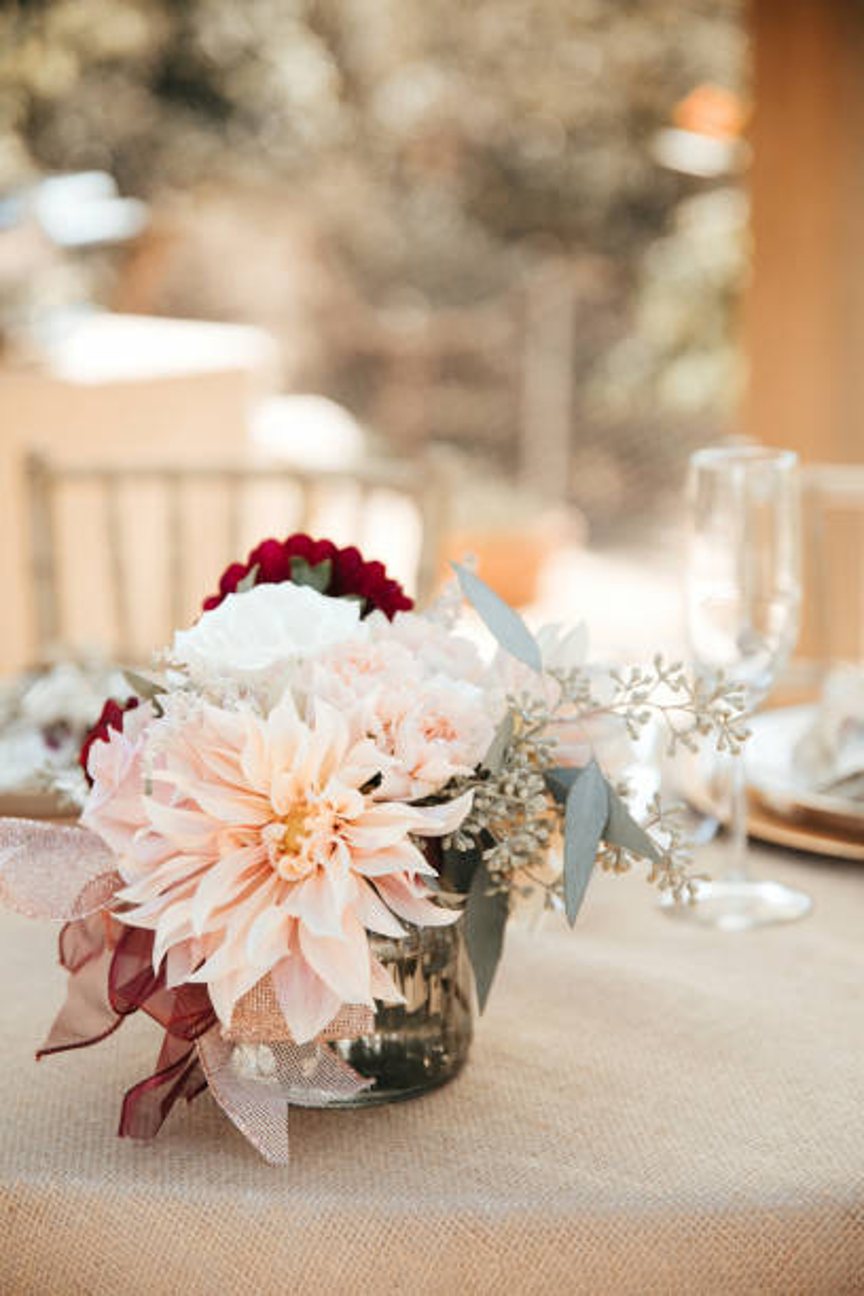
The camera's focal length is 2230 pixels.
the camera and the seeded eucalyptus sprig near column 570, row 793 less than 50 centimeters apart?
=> no
